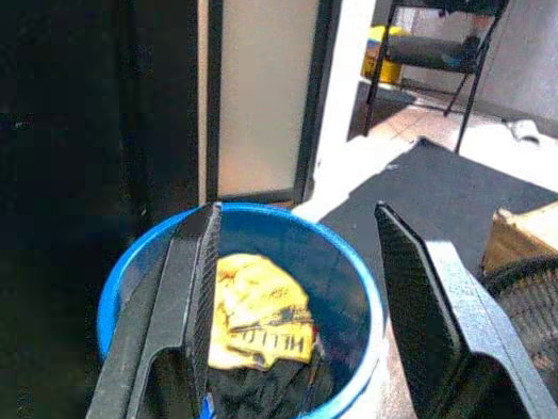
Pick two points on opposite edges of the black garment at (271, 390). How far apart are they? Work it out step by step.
True span ≈ 14.6 cm
Edges: (214, 400), (332, 380)
Span in pixels = sqrt((332 - 214)^2 + (400 - 380)^2) = 120 px
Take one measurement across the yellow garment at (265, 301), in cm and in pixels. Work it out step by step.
True span ≈ 14.3 cm
Edges: (259, 369), (269, 260)
Span in pixels = sqrt((269 - 259)^2 + (369 - 260)^2) = 109 px
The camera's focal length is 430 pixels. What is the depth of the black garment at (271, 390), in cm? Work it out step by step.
Distance from the camera = focal length * true span / span in pixels = 430 * 14.6 / 120 = 52.3 cm
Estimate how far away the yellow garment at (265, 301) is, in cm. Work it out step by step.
Distance from the camera = focal length * true span / span in pixels = 430 * 14.3 / 109 = 56.4 cm
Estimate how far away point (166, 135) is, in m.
0.569
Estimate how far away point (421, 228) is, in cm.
9.2
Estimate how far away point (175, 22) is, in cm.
50.5
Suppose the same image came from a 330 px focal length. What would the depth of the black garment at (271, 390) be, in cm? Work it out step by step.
Distance from the camera = focal length * true span / span in pixels = 330 * 14.6 / 120 = 40.1 cm
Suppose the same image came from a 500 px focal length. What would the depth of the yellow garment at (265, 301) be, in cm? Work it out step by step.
Distance from the camera = focal length * true span / span in pixels = 500 * 14.3 / 109 = 65.6 cm
